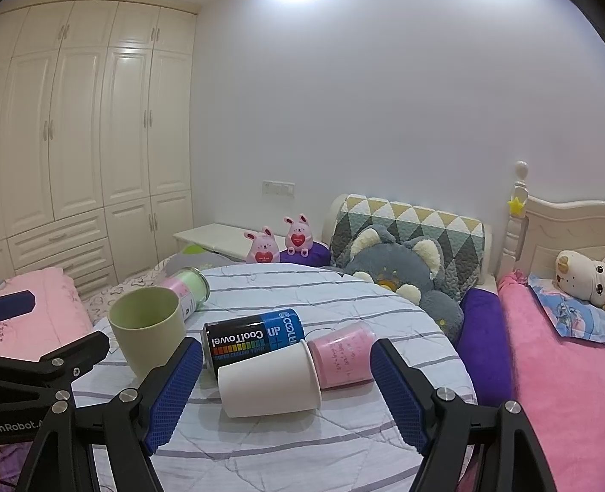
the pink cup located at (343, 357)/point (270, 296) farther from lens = point (270, 296)
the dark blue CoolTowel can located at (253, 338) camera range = 0.26 m
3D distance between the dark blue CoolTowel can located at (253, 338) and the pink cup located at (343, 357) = 0.10 m
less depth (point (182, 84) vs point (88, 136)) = point (88, 136)
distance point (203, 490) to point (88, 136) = 1.98 m
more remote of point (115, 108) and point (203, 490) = point (115, 108)
